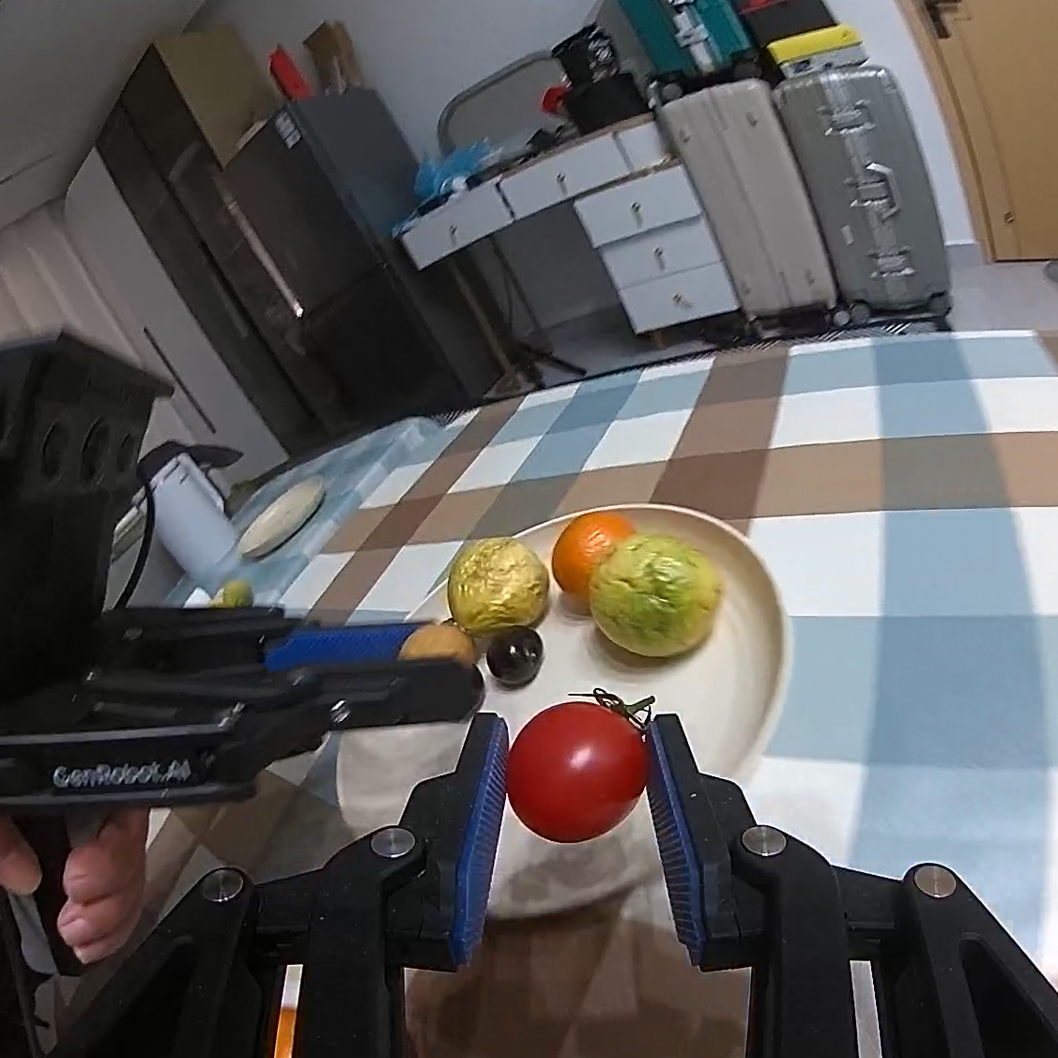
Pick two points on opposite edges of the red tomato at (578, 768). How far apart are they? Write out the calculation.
Real size ≈ 3.3 cm
Opposite edges: (573, 843), (583, 694)
Size in pixels = sqrt((583 - 573)^2 + (843 - 694)^2) = 149 px
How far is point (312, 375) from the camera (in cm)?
232.2
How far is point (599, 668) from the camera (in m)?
0.242
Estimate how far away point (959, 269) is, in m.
1.425
